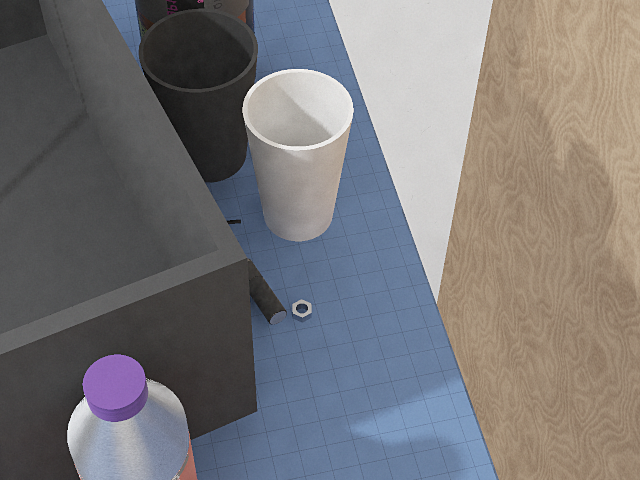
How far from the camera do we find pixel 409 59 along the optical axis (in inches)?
79.01

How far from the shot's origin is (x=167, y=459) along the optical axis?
556 millimetres

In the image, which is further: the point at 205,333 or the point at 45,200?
the point at 45,200

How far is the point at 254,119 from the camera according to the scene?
73.3 cm

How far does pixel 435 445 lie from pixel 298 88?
252 millimetres

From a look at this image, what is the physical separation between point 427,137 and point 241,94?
3.858 ft

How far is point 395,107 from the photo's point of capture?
6.349 ft

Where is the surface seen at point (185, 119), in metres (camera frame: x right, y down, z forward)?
(-0.092, -0.082, 0.749)

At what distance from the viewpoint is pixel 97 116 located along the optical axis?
807 mm

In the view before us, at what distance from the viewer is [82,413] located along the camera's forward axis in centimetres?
55.2

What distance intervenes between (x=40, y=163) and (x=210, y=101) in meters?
0.166

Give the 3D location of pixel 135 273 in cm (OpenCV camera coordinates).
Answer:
(-12.8, 2.3, 76.3)

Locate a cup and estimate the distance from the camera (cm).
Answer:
(291, 170), 70.9 cm

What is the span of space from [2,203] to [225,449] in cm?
25.8

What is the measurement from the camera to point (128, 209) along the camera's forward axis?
0.796m

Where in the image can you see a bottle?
(129, 426)

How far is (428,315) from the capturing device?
2.460 feet

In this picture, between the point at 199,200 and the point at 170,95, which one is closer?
the point at 199,200

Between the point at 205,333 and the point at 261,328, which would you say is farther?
the point at 261,328
